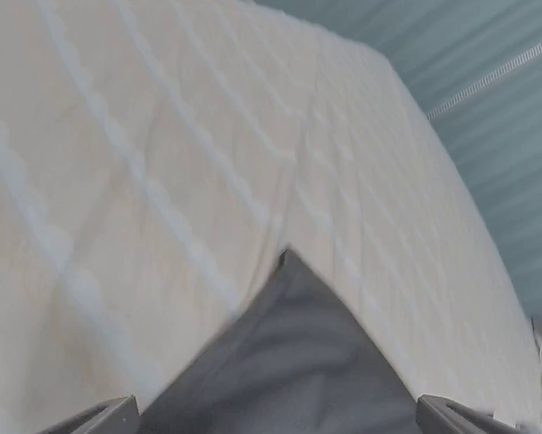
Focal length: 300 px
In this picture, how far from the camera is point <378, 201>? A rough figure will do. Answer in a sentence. It's about 17 inches away.
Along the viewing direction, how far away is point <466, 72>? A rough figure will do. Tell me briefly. 47 inches from the camera.
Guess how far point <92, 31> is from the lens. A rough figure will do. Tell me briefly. Somewhere near 9 inches.
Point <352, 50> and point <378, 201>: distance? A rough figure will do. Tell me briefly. approx 23 inches
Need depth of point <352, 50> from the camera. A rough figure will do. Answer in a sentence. It's 31 inches away.
